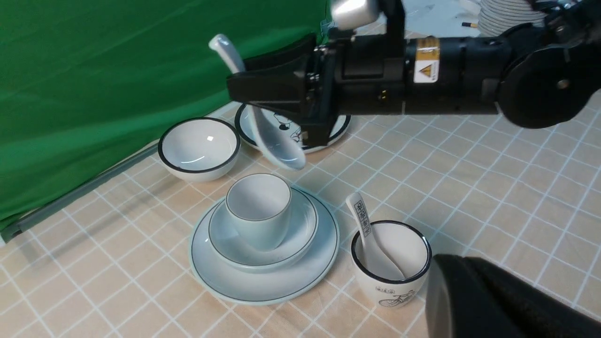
Is the black-rimmed bowl at x=200, y=148's width under 0.2 m? (Y/N)
If something is missing from the image, reply "absent". Y
